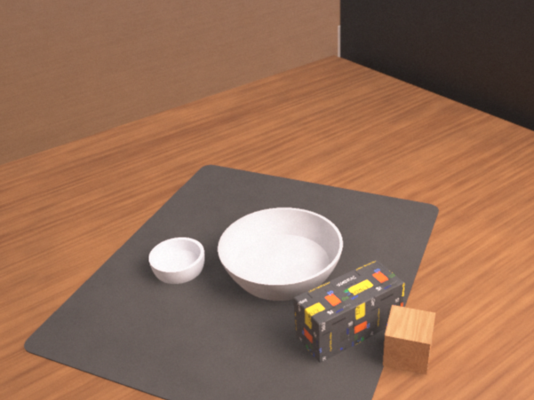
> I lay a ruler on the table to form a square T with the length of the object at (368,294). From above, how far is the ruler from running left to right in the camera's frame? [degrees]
62 deg
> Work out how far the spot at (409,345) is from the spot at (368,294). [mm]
59 millimetres
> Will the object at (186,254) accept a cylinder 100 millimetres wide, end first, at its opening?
Nope
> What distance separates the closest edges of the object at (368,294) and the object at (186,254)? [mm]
138 millimetres
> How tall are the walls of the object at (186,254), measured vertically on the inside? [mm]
15 millimetres
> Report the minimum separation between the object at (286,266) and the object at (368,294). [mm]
25 millimetres
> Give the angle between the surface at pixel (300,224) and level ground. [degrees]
66 deg
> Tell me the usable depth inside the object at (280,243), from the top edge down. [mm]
28 millimetres
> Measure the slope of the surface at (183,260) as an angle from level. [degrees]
0 deg
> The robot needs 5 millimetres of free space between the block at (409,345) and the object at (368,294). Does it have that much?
Yep
